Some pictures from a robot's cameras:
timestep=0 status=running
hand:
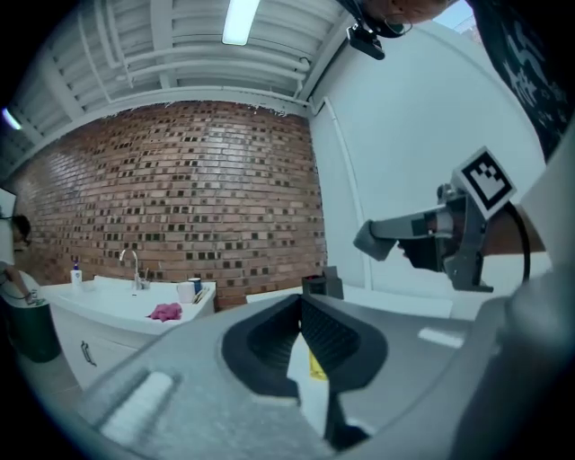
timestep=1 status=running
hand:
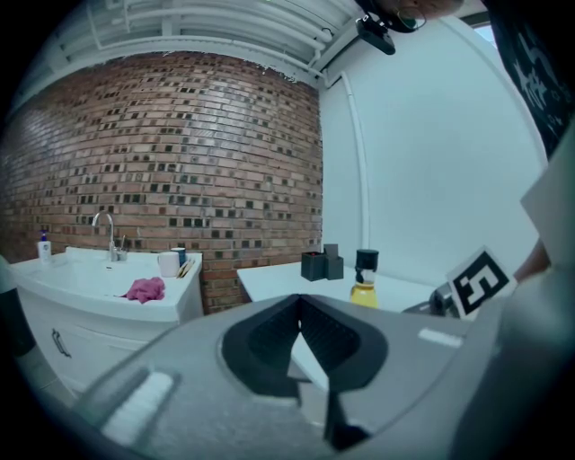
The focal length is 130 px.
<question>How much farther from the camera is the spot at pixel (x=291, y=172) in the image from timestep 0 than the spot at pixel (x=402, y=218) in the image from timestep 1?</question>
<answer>53 cm</answer>
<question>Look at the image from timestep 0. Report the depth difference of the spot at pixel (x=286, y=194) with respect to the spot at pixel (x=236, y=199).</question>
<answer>15 cm</answer>
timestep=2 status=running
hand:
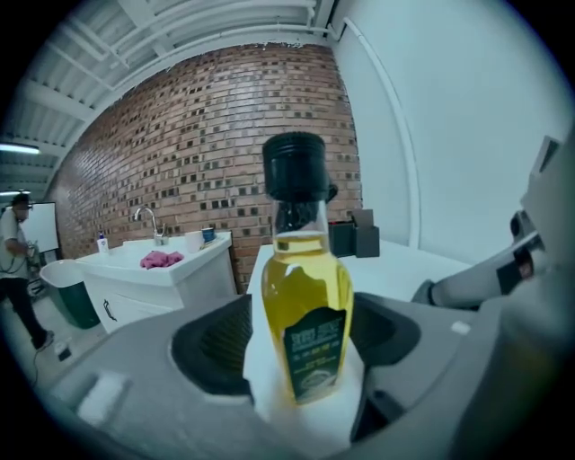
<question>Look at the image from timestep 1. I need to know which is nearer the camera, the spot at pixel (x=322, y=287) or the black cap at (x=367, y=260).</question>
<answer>The black cap at (x=367, y=260)</answer>
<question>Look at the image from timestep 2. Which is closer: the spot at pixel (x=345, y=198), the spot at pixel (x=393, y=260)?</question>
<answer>The spot at pixel (x=393, y=260)</answer>
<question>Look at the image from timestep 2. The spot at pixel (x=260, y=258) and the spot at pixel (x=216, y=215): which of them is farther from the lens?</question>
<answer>The spot at pixel (x=216, y=215)</answer>
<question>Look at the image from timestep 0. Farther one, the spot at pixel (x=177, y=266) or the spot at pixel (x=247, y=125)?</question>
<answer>The spot at pixel (x=247, y=125)</answer>
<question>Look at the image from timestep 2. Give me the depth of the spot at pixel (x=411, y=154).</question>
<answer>39 cm</answer>
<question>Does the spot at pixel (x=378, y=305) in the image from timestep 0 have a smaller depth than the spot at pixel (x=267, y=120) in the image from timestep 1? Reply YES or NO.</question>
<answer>YES</answer>
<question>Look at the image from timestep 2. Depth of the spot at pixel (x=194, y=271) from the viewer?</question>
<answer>39 cm</answer>
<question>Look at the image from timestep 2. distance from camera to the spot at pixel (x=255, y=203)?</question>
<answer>74 cm</answer>
